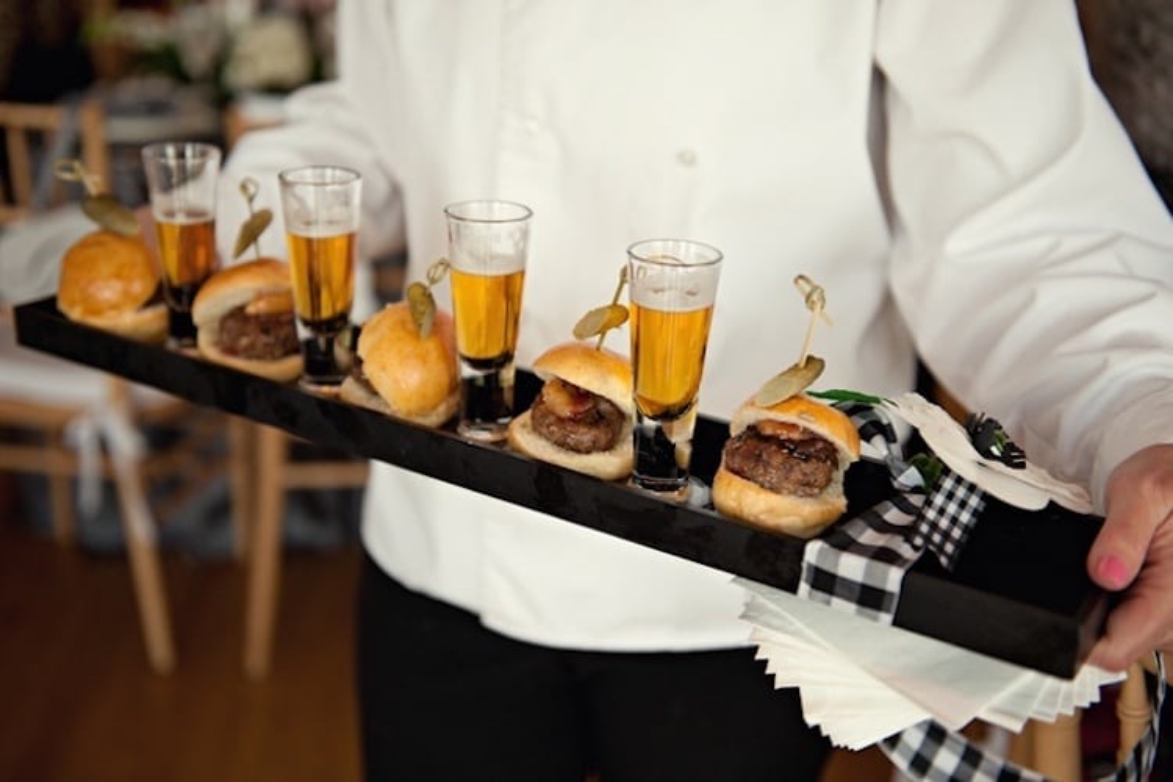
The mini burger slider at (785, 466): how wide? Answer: 5.7 cm
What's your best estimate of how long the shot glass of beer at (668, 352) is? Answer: 9.9 cm
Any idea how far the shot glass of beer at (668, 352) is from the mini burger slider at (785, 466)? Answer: 6.4 cm
